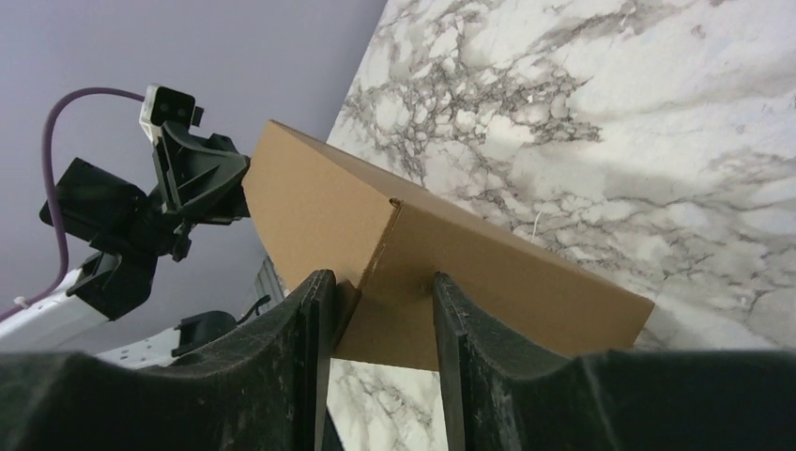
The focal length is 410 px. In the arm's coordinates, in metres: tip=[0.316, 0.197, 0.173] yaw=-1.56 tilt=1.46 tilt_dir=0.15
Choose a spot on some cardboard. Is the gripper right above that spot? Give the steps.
Cardboard: at (346, 220)
Where the gripper would land: (386, 279)
Error right in the picture ≈ -0.006 m
Error up in the picture ≈ 0.022 m
Picture right, in the arm's axes = (cos(yaw), sin(yaw)) = (cos(-1.56), sin(-1.56)) = (0.011, -1.000)
Picture up, in the arm's axes = (-sin(yaw), cos(yaw)) = (1.000, 0.011)
Move = error right × picture right + error up × picture up = -0.006 × (0.011, -1.000) + 0.022 × (1.000, 0.011) = (0.022, 0.006) m
Goal = tip + move = (0.316, 0.197) + (0.022, 0.006) = (0.338, 0.203) m
Length of the move = √(0.022² + 0.006²) = 0.023 m
Lined up (within 0.02 m)? 0.023 ≥ 0.02, so no
